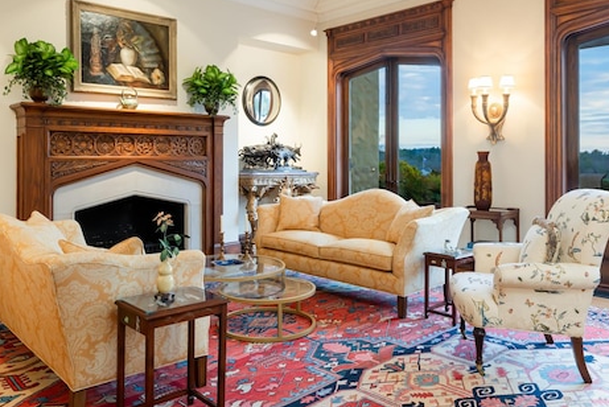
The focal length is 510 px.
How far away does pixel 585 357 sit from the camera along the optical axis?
3.31 metres

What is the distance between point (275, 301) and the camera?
3.50m

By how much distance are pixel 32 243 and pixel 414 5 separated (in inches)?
205

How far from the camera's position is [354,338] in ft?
12.0

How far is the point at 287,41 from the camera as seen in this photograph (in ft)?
23.3

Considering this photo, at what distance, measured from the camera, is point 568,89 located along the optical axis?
5.13m

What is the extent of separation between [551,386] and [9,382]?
304 cm

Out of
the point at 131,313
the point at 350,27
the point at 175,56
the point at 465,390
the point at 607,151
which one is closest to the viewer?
the point at 131,313

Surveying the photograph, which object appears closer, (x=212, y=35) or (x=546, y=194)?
(x=546, y=194)

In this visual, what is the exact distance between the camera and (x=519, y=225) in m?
5.43

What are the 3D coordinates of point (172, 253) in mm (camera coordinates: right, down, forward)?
(-650, 242, 2530)

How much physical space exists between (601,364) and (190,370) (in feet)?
8.17

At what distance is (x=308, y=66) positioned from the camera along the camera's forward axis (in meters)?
7.62

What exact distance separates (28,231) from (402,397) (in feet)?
7.37

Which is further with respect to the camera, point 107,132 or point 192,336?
point 107,132

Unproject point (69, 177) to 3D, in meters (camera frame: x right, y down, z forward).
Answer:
(-2.30, -0.25, 5.00)

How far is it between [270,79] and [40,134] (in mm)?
3467

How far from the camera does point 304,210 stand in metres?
5.58

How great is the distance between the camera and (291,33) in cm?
710

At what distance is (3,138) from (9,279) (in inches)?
97.1

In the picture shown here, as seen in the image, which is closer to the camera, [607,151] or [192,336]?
[192,336]

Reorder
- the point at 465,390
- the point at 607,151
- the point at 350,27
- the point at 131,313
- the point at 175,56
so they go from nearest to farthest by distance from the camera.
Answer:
the point at 131,313
the point at 465,390
the point at 607,151
the point at 175,56
the point at 350,27

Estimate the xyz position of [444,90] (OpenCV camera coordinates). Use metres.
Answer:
(1.66, -1.34, 6.02)
